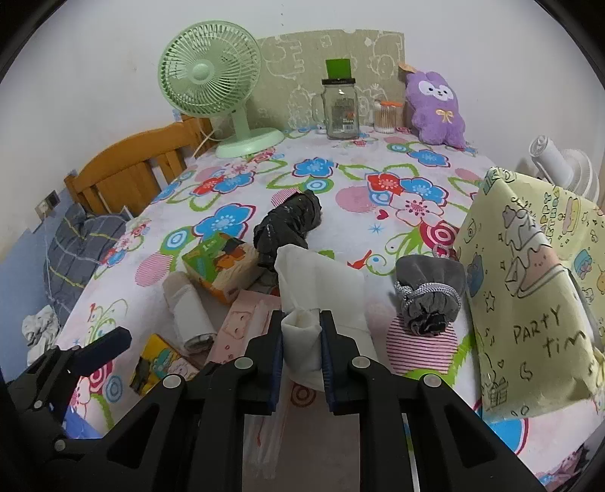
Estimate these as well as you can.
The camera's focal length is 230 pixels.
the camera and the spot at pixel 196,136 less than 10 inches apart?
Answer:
No
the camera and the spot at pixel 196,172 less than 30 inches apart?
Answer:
Yes
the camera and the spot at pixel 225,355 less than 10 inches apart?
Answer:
Yes
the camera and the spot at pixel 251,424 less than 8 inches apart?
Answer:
Yes
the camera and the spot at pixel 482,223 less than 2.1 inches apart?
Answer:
No
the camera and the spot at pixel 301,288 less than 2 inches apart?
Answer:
No
